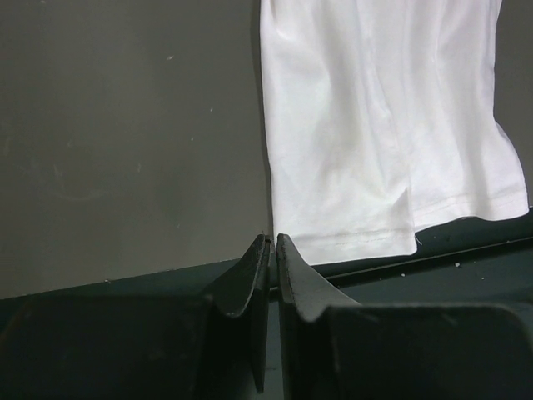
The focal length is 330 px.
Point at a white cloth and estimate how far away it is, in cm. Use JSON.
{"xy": [389, 147], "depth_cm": 23.5}
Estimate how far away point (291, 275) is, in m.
0.10
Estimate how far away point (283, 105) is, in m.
0.22
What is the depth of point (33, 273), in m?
0.22
